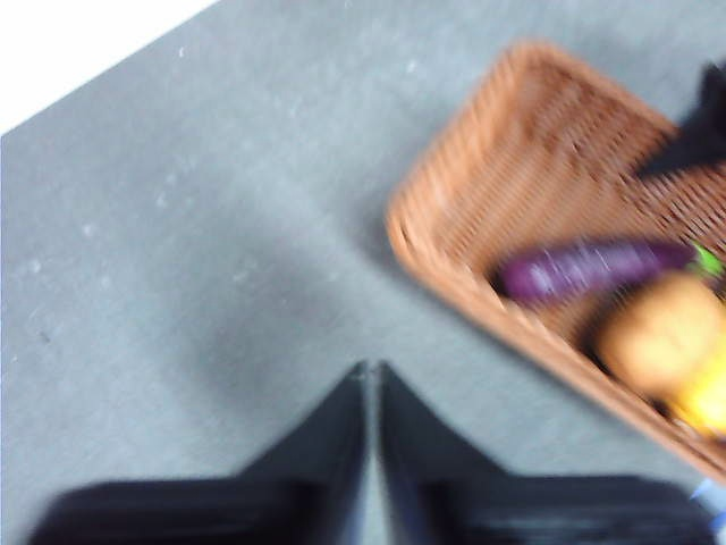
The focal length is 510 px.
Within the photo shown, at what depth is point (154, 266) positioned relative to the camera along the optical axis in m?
0.54

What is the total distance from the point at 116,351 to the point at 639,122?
49.9 centimetres

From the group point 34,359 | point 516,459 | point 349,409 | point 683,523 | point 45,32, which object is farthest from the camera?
point 45,32

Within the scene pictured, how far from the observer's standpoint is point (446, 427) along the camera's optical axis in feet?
0.30

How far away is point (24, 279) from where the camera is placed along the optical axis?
0.55 meters

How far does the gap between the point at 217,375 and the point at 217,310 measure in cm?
6.5

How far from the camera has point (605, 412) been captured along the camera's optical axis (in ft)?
1.44

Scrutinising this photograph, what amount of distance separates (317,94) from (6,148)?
380 mm

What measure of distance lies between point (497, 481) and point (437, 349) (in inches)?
16.78

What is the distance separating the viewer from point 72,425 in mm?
477

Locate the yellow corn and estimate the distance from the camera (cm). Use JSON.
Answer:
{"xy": [709, 397], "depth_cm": 34.8}

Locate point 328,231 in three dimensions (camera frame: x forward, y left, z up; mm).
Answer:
(540, 46, 45)

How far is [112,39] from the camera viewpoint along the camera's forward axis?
64.1 cm

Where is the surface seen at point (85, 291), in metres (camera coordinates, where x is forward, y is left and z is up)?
(0.534, 0.295, -0.018)

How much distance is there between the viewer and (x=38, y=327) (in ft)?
1.71

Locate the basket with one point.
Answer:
(454,285)

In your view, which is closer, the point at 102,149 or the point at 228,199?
the point at 228,199

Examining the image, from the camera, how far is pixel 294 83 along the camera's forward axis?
0.63 metres

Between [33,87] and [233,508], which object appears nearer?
[233,508]
